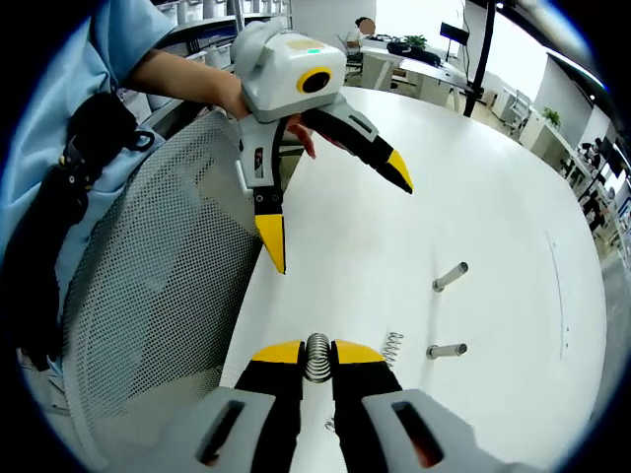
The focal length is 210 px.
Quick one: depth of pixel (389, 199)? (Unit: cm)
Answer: 28.4 cm
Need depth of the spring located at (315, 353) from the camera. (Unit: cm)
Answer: 10.0 cm
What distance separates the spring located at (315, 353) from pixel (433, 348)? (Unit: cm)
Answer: 15.7 cm
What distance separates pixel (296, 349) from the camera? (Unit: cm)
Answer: 9.1 cm
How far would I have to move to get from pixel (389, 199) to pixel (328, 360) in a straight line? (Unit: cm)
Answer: 24.5 cm
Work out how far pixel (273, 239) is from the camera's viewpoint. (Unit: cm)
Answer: 15.3 cm
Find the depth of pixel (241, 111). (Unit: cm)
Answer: 15.1 cm
